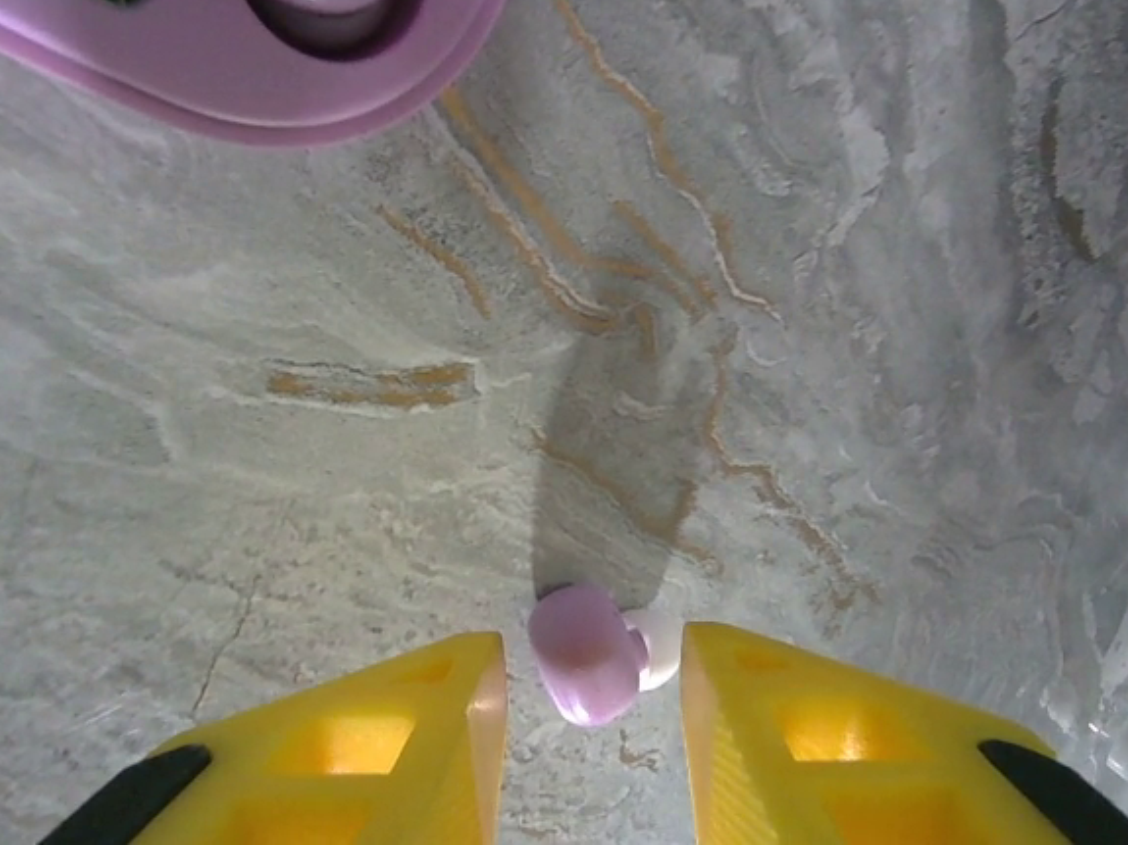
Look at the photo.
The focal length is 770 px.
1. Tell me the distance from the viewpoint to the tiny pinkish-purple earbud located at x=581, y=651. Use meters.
0.107 m
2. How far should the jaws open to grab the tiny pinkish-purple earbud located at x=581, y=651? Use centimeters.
1.7 cm
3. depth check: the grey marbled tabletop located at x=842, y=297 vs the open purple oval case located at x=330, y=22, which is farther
The grey marbled tabletop
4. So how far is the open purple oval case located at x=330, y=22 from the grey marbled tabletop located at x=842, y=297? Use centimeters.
8.5 cm
